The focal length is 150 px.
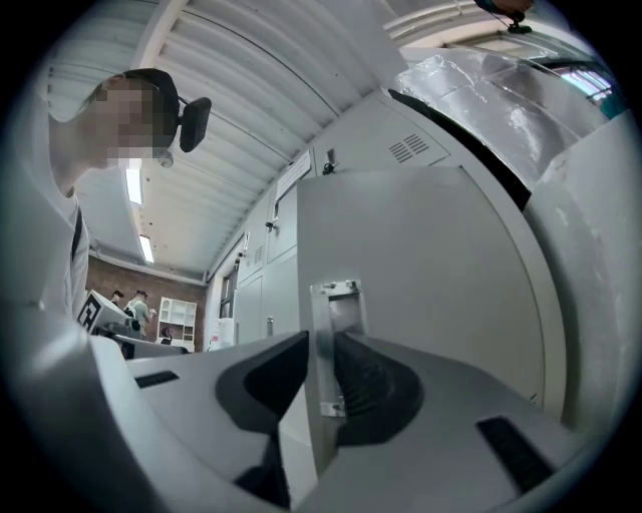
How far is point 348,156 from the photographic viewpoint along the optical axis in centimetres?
35.1

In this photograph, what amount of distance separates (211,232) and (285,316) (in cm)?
302.0

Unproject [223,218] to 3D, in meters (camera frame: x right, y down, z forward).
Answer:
(-1.687, -0.648, 2.258)

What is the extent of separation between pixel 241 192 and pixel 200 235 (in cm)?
148.4

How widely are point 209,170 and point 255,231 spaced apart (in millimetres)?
1664

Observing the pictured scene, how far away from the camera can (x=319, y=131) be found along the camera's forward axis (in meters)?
1.329

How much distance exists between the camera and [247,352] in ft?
0.231

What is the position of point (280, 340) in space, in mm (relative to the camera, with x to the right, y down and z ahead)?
(-29, 58, 95)

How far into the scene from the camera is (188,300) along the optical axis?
3.413 m

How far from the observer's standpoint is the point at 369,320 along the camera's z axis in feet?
0.368

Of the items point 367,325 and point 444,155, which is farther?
point 444,155

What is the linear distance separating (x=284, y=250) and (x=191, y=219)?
279.1 centimetres

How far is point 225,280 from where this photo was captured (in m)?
3.625

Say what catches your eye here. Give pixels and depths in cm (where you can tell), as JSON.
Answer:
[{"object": "metal latch plate", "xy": [336, 302], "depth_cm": 11.9}, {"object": "door", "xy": [421, 272]}]

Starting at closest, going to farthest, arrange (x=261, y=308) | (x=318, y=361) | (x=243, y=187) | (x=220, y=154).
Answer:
(x=318, y=361)
(x=261, y=308)
(x=220, y=154)
(x=243, y=187)

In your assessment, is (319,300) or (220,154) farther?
(220,154)

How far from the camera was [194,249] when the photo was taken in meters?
2.841

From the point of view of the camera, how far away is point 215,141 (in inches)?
47.14
